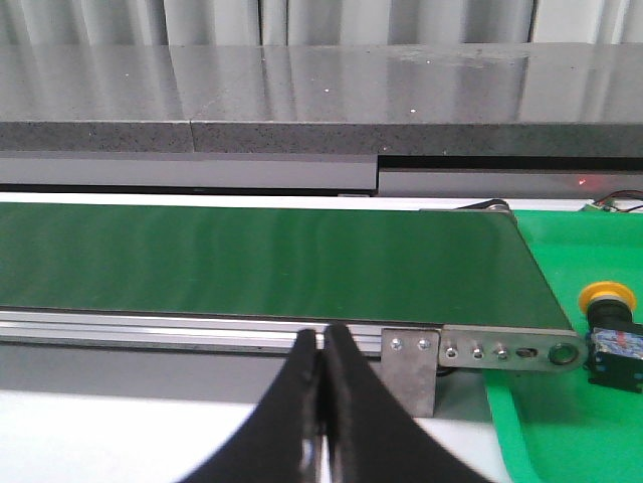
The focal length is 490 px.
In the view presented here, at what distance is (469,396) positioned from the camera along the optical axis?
1.083ft

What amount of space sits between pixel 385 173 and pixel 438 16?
616 millimetres

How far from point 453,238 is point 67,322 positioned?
0.271m

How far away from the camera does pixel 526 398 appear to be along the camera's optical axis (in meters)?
0.324

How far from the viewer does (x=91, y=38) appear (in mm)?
1137

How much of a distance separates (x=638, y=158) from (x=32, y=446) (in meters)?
0.643

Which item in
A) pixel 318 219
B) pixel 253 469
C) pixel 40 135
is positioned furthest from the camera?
pixel 40 135

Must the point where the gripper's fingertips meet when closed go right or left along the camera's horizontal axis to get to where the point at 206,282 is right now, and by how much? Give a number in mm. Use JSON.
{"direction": "left", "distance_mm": 78}

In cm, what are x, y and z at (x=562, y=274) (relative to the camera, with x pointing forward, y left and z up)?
(44.9, -22.0, -4.0)

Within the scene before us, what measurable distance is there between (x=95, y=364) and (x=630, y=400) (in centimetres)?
36.6

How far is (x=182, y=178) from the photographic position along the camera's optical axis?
61.9 centimetres

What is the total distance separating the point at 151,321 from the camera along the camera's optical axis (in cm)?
30.4

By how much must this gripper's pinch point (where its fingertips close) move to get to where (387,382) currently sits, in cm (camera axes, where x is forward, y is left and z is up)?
(19.0, -4.0, -6.2)

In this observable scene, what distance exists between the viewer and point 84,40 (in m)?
1.152

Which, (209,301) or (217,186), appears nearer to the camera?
(209,301)

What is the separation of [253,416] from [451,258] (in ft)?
0.961

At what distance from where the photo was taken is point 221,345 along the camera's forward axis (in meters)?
0.310

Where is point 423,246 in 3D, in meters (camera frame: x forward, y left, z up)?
(0.366, -0.078, -0.012)

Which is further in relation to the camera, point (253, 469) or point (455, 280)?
point (455, 280)

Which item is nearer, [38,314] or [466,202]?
[38,314]

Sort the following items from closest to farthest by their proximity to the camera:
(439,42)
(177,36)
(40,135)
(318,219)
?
(318,219) < (40,135) < (439,42) < (177,36)

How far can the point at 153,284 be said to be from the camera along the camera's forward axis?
330mm

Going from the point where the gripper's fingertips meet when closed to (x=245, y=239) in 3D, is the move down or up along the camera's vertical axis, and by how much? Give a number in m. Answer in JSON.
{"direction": "up", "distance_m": 0.024}

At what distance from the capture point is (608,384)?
33.0 cm

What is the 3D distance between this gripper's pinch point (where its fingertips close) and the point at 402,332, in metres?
0.180

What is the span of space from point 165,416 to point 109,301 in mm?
82

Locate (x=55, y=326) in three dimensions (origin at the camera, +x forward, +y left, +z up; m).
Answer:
(0.311, 0.164, -0.060)
